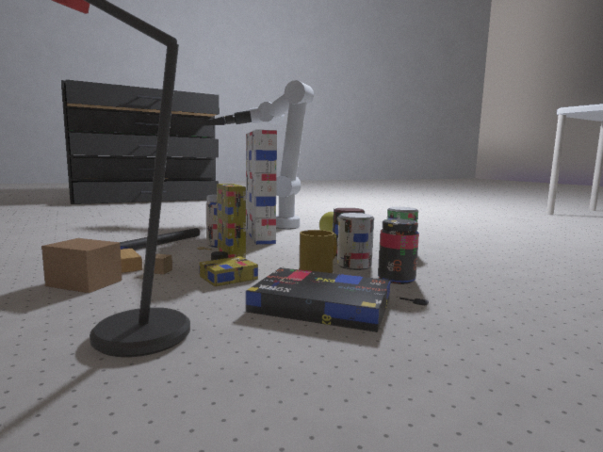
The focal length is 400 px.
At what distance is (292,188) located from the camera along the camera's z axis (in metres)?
1.262

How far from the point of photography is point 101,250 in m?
0.672

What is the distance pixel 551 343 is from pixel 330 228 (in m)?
0.661

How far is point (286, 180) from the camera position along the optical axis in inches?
49.55

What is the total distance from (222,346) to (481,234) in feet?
3.355

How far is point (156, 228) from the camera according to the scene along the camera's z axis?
469 mm

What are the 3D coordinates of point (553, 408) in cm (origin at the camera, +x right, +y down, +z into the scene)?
(23.6, 17.0, 37.4)

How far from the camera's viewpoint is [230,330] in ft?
1.734

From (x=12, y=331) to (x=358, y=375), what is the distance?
0.437 m

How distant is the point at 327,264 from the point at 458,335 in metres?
0.288

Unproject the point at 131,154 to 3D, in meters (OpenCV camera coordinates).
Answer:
(-0.764, -0.319, 1.799)

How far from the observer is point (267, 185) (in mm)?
1028

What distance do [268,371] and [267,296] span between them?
0.514 ft

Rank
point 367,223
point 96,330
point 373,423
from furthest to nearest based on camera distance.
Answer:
1. point 367,223
2. point 96,330
3. point 373,423

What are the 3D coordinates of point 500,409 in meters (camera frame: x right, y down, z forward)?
(0.185, 0.170, 0.371)

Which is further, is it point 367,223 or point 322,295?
point 367,223

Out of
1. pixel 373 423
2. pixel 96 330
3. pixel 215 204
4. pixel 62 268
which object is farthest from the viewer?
pixel 215 204

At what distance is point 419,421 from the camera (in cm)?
35.1

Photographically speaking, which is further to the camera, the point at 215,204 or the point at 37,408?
the point at 215,204

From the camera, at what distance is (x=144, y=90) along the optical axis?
1768mm

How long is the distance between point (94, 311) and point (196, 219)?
86.6cm

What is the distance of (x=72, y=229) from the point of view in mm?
1205
